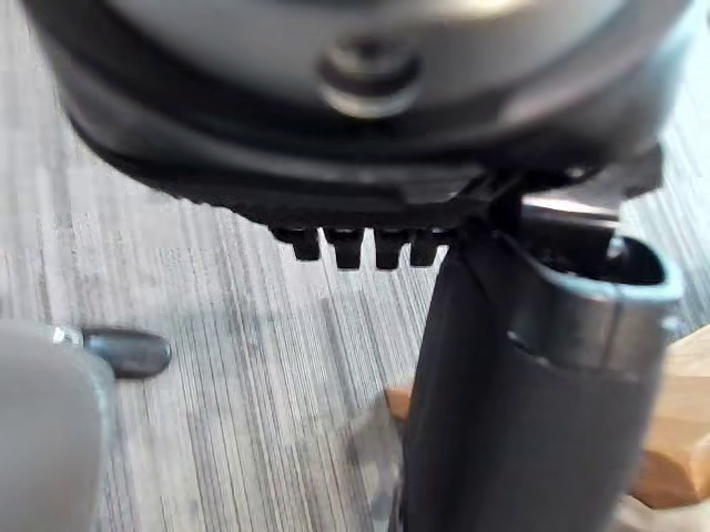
1. How far away does point x=256, y=313 sit from the point where this was shot?
1: 126.3 cm 2: 58.4 cm
2
2. How far off is point x=332, y=459 from point x=511, y=453?
1: 61.6 cm 2: 37.9 cm 3: 23.3 cm
1
3. How far off is point x=332, y=459 from whoever took this picture?
1: 59.1 cm 2: 99.5 cm
1
4. Pick the nearer of point x=511, y=453 and point x=191, y=290.
1: point x=191, y=290 2: point x=511, y=453
2
5. distance from camera to point x=200, y=512?
1: 105.0 cm 2: 213.1 cm 3: 432.5 cm 4: 51.8 cm
4
6. Which is more close to camera, point x=243, y=272 or point x=356, y=177?
1: point x=243, y=272 2: point x=356, y=177
2
7. Can you estimate how far point x=356, y=177 is from point x=256, y=313?
1: 32.3 cm 2: 99.4 cm 3: 56.7 cm 4: 174.2 cm
3
